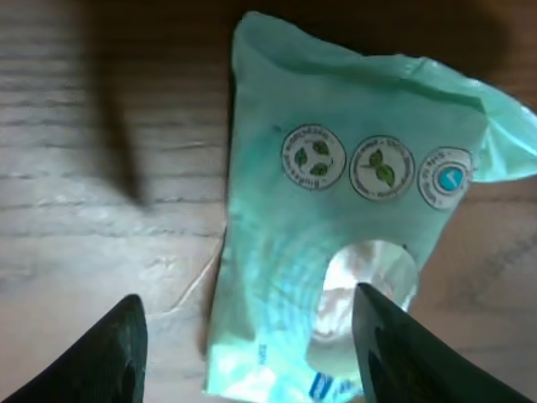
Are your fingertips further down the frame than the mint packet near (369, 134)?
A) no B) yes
B)
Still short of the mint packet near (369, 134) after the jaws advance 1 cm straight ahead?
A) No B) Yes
B)
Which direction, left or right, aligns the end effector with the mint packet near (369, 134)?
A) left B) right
B)
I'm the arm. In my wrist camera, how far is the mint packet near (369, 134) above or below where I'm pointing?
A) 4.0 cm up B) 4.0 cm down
A)
